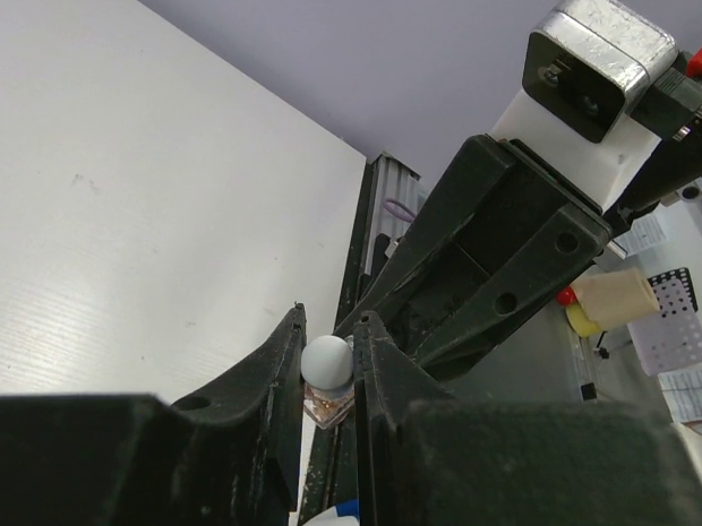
Depth check: which is nearer the camera, the point at 264,155 or the point at 537,100?
=> the point at 537,100
Depth check: which is nearer the camera, the point at 403,52 or the point at 533,62?
=> the point at 533,62
Depth check: which is nearer the camera, the point at 624,399 or the point at 546,388?
=> the point at 546,388
What's the distance to the point at 476,190 from the camera position?
=> about 180 mm
